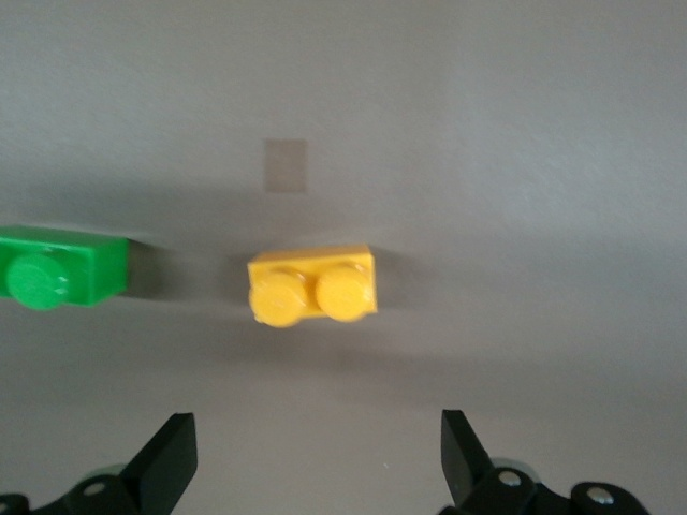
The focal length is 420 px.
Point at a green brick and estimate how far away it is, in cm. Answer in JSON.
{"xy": [59, 268], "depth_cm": 19.0}
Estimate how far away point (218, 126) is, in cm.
23.2
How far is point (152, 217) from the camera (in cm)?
23.9
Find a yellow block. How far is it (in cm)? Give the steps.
Location: (313, 287)
Edge pixels: (249, 292), (375, 281)
Apparent size = sqrt((375 - 249)^2 + (292 - 281)^2) = 126 px
Actual size ≈ 6.2 cm
Distance from the camera = focal length * actual size / apparent size = 420 * 6.2 / 126 = 20.7 cm
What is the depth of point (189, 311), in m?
0.250
